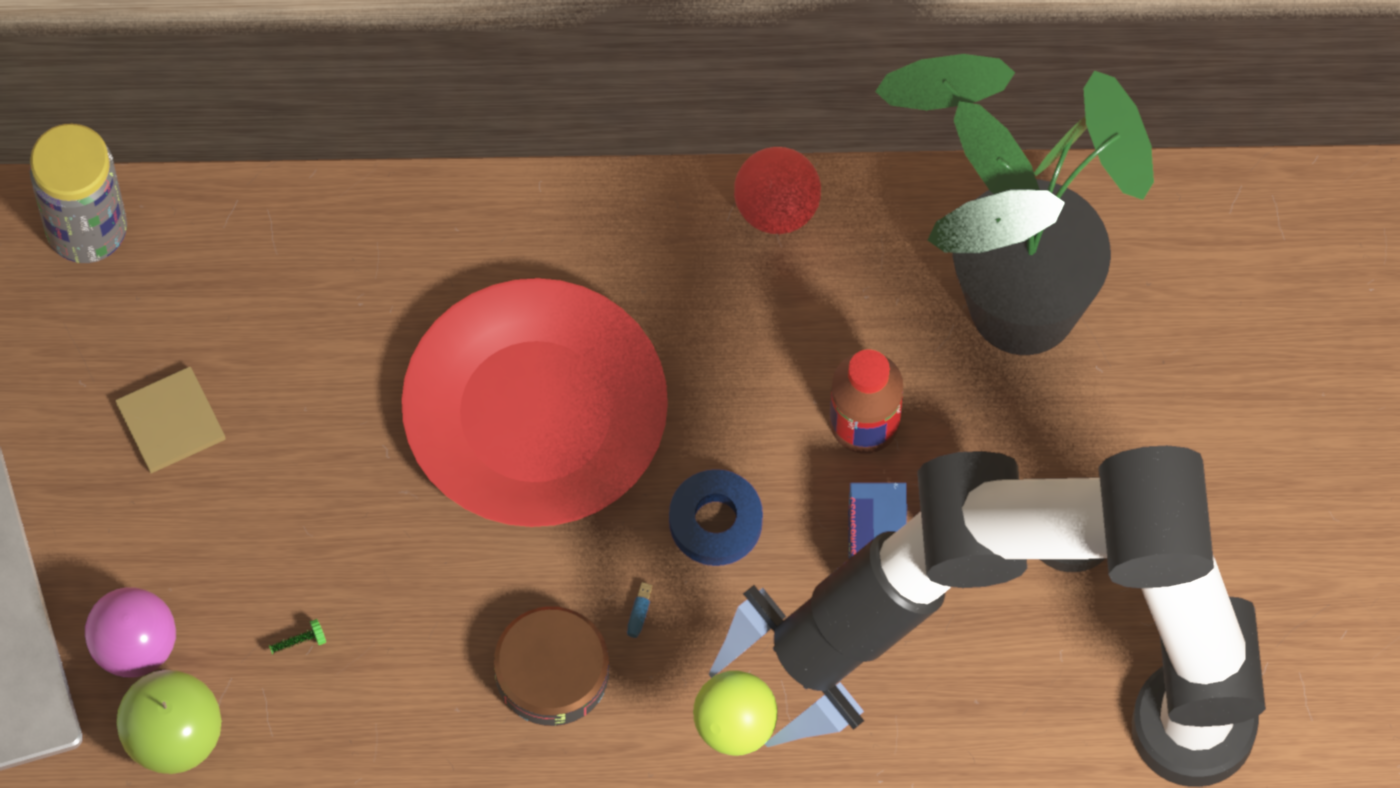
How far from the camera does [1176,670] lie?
4.12 metres

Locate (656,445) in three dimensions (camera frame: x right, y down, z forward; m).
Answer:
(-0.033, 0.039, 4.363)

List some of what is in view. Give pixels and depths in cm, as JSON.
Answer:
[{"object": "can", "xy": [551, 666], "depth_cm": 429.0}, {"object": "jar", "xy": [77, 193], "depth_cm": 431.6}]

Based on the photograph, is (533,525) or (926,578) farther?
(533,525)

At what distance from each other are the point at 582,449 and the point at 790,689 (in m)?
0.25

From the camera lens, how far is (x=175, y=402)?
4391 mm

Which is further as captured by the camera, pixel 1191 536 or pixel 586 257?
pixel 586 257

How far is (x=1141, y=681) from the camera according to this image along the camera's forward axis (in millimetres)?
4324

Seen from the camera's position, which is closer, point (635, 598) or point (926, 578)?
point (926, 578)

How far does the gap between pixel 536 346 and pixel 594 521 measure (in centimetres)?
14.7

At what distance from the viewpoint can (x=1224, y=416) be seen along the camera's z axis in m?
4.40

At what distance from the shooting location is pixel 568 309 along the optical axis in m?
4.41

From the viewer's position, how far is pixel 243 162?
4.47 m

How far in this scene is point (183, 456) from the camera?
172.46 inches

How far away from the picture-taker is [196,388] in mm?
4395

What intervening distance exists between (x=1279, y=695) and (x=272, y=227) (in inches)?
33.43

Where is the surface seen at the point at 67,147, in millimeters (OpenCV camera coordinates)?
(-473, -184, 4327)

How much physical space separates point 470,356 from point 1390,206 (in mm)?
718
